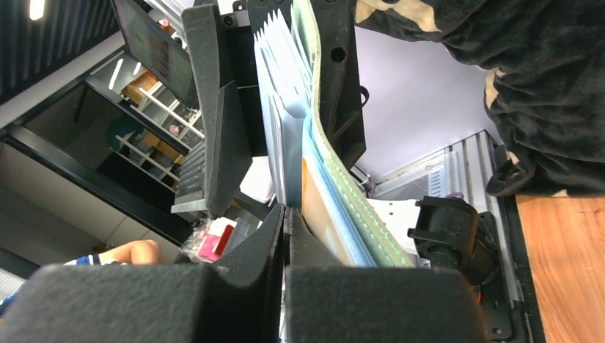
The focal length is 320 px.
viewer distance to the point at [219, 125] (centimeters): 16.1
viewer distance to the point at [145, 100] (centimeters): 403.1
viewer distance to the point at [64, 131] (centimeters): 390.4
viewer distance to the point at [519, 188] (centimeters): 48.6
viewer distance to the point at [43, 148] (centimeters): 344.7
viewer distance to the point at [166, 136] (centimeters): 429.0
